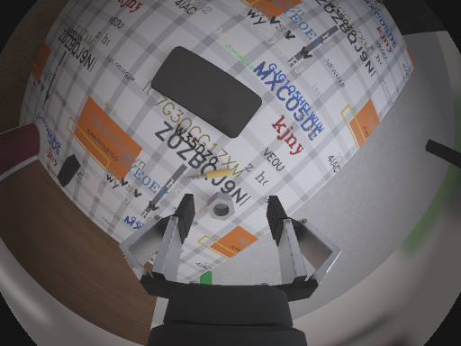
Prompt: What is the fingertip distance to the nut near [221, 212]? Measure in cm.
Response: Something like 9.7 cm.

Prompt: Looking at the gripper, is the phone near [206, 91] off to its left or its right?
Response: I'm going with left.

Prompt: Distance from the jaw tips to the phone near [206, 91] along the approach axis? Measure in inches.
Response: Estimated 2.7 in.

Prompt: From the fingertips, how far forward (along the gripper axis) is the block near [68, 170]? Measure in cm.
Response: 3.9 cm more.

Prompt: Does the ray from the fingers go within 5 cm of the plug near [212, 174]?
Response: Yes

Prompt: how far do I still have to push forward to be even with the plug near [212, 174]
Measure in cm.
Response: 7.0 cm forward.

